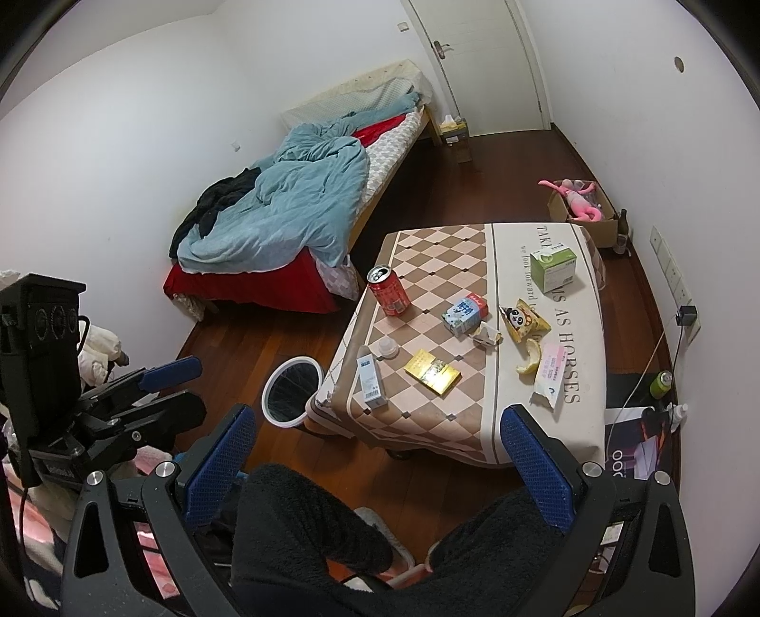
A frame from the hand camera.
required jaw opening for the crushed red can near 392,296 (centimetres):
6.2
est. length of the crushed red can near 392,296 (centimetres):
11.9
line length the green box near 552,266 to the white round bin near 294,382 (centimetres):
90.4
